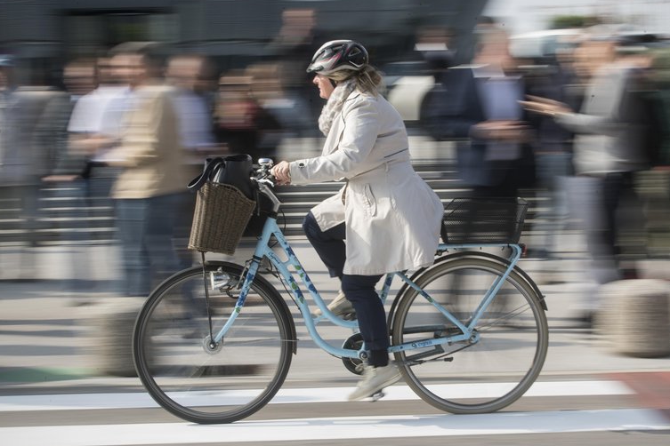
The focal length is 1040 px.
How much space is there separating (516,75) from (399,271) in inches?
103

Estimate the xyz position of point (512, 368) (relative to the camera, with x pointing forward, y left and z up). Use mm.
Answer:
(4987, -856, -700)

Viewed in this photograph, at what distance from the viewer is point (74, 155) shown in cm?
802

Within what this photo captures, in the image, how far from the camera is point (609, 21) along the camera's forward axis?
25.3 ft

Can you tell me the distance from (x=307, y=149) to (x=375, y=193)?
5.69 meters

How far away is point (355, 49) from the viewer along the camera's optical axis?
4.61m

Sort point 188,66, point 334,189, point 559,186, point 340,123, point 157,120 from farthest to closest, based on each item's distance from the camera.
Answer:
point 334,189, point 559,186, point 188,66, point 157,120, point 340,123

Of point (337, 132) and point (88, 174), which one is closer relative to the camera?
point (337, 132)

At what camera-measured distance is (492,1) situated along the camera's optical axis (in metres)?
15.1

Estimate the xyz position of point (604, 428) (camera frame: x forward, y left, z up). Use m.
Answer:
(4.72, -1.23, -0.94)

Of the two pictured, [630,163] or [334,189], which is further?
[334,189]

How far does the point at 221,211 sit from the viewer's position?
14.9 ft

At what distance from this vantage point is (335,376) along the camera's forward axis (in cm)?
589

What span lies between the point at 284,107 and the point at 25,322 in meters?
2.49

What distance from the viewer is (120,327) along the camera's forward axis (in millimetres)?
5841

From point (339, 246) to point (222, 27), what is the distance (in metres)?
11.7

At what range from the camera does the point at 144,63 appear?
6458mm

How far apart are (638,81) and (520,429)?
274 cm

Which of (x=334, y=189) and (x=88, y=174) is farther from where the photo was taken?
(x=334, y=189)

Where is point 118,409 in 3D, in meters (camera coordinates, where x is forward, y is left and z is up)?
(5.24, 1.08, -0.93)

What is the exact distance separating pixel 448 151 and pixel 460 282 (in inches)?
303

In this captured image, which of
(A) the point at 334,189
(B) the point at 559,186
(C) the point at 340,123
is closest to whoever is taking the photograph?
(C) the point at 340,123

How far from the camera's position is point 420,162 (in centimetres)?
1278
